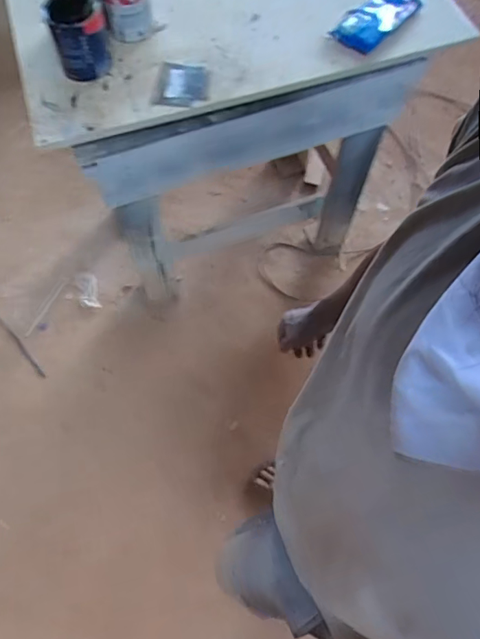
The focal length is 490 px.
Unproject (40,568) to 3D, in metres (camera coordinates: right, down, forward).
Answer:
(-0.543, 0.676, 1.329)

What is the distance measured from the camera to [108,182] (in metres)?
1.020

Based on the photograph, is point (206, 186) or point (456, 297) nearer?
point (456, 297)

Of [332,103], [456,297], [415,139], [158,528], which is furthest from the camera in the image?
[415,139]

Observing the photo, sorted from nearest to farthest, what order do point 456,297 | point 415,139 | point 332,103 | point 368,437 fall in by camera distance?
point 456,297, point 368,437, point 332,103, point 415,139

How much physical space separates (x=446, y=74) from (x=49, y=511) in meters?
2.037

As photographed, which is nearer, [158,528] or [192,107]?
[192,107]

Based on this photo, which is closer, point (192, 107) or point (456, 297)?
point (456, 297)

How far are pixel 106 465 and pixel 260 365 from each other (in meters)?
0.549

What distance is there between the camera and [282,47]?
3.519 ft

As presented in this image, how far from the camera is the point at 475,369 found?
231 mm

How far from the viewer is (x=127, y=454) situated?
1425 millimetres

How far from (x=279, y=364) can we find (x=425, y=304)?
1.268 m

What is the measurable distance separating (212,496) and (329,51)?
3.822 ft

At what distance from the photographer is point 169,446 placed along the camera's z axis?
1.434 m

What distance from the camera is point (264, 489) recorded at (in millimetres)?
1372

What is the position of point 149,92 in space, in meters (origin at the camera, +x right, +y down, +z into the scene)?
(-0.183, -0.458, 0.972)

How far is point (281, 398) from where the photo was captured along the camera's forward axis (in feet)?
4.933

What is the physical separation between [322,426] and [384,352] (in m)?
0.163

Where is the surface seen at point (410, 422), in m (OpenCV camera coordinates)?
(0.093, 0.056, 0.270)

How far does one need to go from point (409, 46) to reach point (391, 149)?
0.848 meters

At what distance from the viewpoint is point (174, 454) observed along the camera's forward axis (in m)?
1.426

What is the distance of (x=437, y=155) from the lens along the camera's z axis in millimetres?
1829
